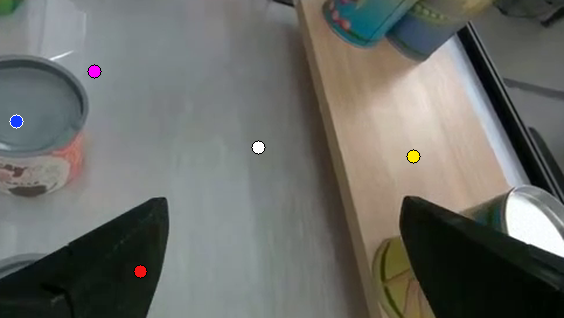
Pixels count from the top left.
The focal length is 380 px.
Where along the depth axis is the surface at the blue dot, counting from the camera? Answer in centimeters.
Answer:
19.1
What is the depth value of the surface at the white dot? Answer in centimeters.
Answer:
32.1
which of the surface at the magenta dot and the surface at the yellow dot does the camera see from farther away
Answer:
surface at the yellow dot
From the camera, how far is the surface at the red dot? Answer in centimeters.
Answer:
8.4
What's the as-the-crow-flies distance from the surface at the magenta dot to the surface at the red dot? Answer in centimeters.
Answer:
24.7
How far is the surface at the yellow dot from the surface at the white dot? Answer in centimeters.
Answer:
13.5
